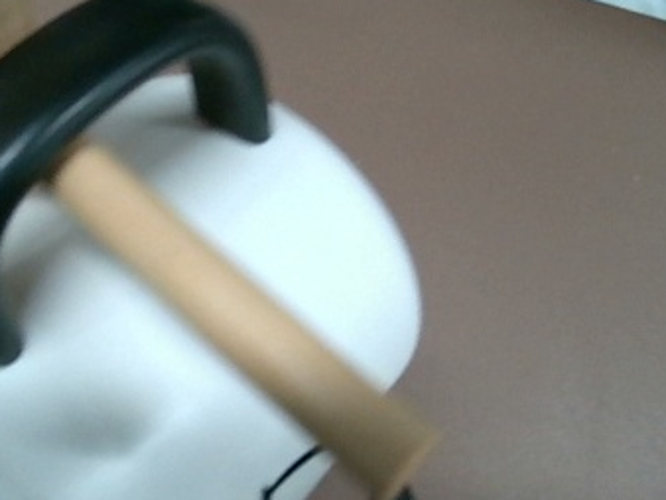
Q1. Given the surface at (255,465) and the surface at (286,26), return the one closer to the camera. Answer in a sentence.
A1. The surface at (255,465) is closest.

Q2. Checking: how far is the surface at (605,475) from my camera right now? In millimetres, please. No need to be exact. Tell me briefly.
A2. Close to 452 mm.

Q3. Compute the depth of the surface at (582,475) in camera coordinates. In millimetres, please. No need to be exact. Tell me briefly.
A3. Around 448 mm.

